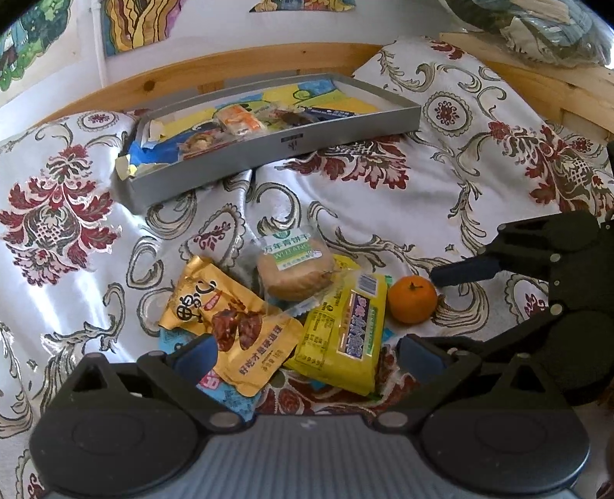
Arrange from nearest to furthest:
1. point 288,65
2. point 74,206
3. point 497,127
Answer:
point 74,206 → point 497,127 → point 288,65

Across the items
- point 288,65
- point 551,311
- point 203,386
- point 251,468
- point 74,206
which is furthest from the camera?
point 288,65

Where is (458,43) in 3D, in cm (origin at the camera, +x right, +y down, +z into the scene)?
(36.0, -50.7, 48.5)

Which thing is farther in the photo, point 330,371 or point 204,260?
point 204,260

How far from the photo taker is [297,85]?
0.47 m

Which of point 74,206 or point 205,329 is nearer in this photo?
point 205,329

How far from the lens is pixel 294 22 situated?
1.495 ft

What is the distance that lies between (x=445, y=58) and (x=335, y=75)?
208 mm

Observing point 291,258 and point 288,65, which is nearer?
point 291,258

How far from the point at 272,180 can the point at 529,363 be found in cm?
24.5

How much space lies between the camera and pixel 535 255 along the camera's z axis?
0.447 ft

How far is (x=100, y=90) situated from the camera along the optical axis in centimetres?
33.7

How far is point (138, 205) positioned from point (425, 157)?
0.32 m

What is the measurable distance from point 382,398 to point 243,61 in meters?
0.52

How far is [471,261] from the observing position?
18.3cm

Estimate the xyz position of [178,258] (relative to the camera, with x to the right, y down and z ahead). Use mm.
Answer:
(-105, 7, 218)

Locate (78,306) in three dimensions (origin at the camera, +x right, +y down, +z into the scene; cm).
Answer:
(-18.6, 4.3, 17.5)

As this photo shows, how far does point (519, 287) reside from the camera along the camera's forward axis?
0.594 feet

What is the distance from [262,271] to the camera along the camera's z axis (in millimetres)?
178

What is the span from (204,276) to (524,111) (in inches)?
16.31

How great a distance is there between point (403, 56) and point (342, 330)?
0.47 metres

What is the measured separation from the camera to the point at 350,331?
169 mm

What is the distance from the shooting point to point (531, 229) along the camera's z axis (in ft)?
0.51
